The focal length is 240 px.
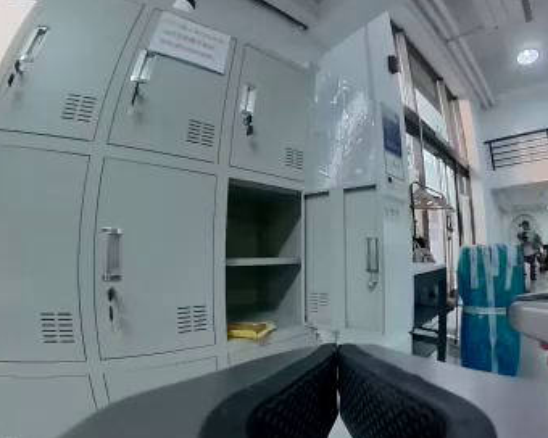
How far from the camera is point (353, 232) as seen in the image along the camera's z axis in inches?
25.26

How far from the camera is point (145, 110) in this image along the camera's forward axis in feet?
1.780

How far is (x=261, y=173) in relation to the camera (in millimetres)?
693

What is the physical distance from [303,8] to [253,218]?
1.468 metres

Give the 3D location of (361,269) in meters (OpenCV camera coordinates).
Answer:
(0.232, 0.138, 0.611)

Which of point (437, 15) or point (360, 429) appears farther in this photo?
point (437, 15)

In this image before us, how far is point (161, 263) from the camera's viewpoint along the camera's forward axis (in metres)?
0.534

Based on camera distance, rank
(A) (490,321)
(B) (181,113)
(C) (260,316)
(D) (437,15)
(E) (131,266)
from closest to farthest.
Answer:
1. (E) (131,266)
2. (B) (181,113)
3. (C) (260,316)
4. (A) (490,321)
5. (D) (437,15)

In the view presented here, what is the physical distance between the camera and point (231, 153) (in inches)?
25.59

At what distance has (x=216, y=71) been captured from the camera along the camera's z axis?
64.3cm

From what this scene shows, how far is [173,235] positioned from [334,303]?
45.1cm

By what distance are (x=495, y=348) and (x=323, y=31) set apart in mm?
2435

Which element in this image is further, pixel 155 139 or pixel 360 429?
pixel 155 139

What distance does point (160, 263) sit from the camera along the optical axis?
53.2 centimetres

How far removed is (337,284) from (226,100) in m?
0.598

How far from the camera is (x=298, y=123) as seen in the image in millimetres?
784

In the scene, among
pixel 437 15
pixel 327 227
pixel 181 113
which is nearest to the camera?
pixel 181 113

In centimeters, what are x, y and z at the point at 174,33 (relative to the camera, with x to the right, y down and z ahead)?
(-29.4, -50.4, 58.3)

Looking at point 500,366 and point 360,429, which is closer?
point 360,429

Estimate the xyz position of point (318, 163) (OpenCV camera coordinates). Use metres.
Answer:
(0.157, -0.206, 0.871)

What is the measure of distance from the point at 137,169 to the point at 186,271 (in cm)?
24.9

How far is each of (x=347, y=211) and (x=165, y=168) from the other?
47.9 cm

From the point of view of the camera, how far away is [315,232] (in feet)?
2.391
